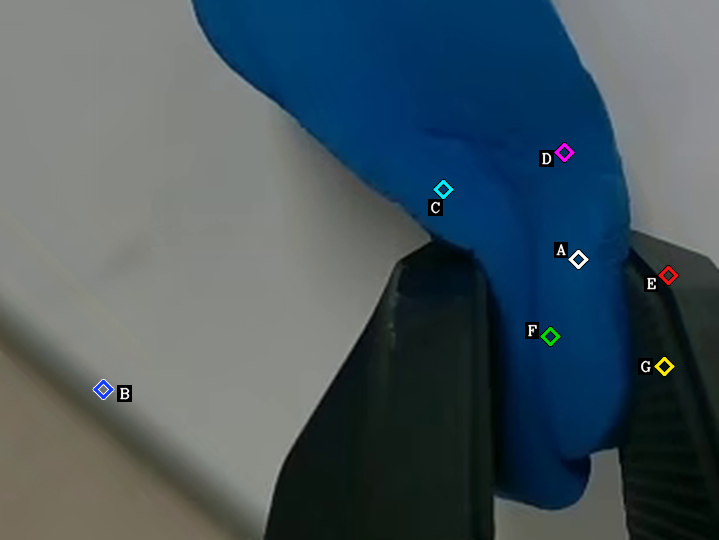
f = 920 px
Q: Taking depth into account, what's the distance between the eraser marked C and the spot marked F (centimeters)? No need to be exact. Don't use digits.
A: two centimetres
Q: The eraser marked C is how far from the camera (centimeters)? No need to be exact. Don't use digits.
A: nine centimetres
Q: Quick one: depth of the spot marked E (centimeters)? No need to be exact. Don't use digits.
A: eight centimetres
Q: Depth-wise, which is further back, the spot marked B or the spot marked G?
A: the spot marked B
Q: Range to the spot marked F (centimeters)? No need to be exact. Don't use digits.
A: eight centimetres
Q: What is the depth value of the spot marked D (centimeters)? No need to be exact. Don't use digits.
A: nine centimetres
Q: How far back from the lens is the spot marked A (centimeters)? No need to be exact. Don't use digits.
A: eight centimetres
